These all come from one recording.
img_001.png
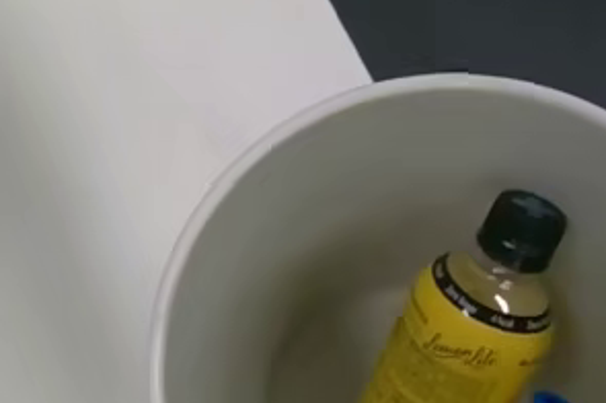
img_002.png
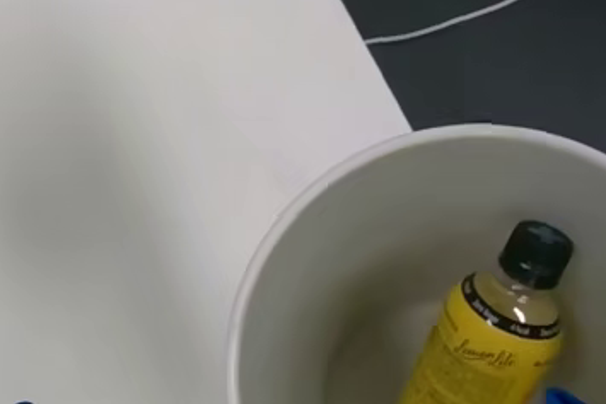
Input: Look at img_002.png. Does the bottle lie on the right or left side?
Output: right
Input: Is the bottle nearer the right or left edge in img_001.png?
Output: right
